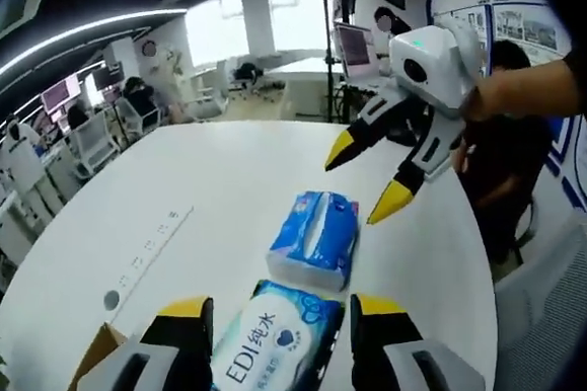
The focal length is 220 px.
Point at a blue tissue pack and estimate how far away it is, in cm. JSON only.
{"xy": [311, 250], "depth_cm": 24.2}
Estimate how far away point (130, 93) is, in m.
2.098
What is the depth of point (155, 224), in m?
0.383
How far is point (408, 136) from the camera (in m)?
0.504
